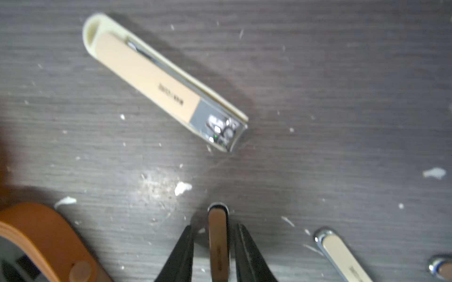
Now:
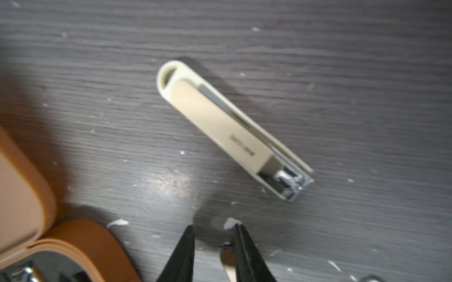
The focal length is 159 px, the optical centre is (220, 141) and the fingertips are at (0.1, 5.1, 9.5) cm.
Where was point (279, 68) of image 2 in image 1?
[208, 17]
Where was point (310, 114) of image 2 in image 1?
[244, 63]
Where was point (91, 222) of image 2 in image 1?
[37, 204]
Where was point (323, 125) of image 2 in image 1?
[258, 74]
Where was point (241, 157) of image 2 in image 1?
[172, 108]
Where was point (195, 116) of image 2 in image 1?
[123, 69]
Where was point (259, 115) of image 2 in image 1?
[194, 69]
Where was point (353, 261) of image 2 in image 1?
[304, 214]
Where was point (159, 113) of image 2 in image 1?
[93, 76]
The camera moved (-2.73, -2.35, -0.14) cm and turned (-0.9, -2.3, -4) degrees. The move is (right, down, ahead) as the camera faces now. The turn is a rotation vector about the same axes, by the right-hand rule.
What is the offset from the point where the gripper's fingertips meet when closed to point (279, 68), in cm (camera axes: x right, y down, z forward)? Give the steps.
Match in image 1: (208, 17)
Lens distortion: small
Corrected for the turn = (208, 17) rotated by (0.9, 2.3, 4) degrees = (223, 13)
Disparity in x = 223 - 279 = -56 px
Pixels from centre = 223 - 220 = 3 px
Depth = (focal length * move right - pixels from centre * move ahead) / disparity = (159 * (-2.73) - 3 * (-0.14)) / (-56) = (-434.07 - (-0.42)) / (-56) = -433.65 / (-56) = 7.7 cm
Right of the camera ~ 2.9 cm
Down from the camera ~ -3.4 cm
From the fingertips = (right, down, depth) - fingertips = (2.9, -3.4, 7.7) - (0.1, 5.1, 9.5) = (2.8, -8.5, -1.8) cm
Between the fingers? no
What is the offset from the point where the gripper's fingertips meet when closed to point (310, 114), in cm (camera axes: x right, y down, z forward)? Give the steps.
Match in image 1: (244, 63)
Lens distortion: small
Corrected for the turn = (244, 63) rotated by (0.9, 2.3, 4) degrees = (256, 61)
Disparity in x = 256 - 310 = -54 px
Pixels from centre = 256 - 220 = 36 px
Depth = (focal length * move right - pixels from centre * move ahead) / disparity = (159 * (-2.73) - 36 * (-0.14)) / (-54) = (-434.07 - (-5.04)) / (-54) = -429.03 / (-54) = 7.9 cm
Right of the camera = (x - centre x) * depth / focal length = (310 - 220) * 7.9 / 159 = 4.5 cm
Down from the camera = (y - centre y) * depth / focal length = (114 - 141) * 7.9 / 159 = -1.3 cm
From the fingertips = (right, down, depth) - fingertips = (4.5, -1.3, 7.9) - (0.1, 5.1, 9.5) = (4.4, -6.4, -1.6) cm
Between the fingers? no
